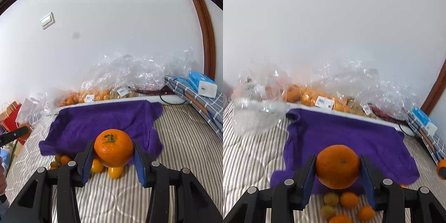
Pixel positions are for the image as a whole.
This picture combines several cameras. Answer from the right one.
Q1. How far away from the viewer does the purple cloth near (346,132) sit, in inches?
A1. 14.4

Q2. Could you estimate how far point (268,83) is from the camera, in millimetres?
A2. 284

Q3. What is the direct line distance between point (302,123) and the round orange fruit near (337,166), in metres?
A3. 0.227

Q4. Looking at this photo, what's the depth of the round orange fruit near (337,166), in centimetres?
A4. 9.7

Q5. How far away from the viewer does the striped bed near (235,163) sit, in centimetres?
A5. 18.5

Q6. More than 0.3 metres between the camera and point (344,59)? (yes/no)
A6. Yes

